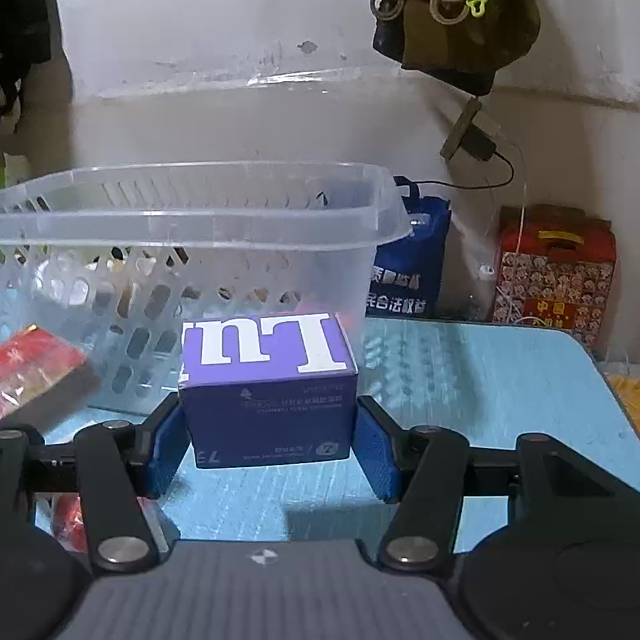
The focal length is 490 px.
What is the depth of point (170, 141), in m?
1.10
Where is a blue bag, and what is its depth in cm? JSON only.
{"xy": [407, 272], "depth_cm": 87.9}
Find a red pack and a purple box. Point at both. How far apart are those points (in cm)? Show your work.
Red pack: pixel (561, 272), depth ≈ 88.0 cm
Purple box: pixel (268, 388), depth ≈ 12.5 cm
Gap in the image plane ≈ 59.4 cm
Depth gap = 88.0 - 12.5 = 75.5 cm
Straight-line distance = √(gap in the image plane² + depth gap²) = √(59.4² + 75.5²) = 96.1 cm
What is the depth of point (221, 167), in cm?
38.7
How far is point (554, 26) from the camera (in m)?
0.76
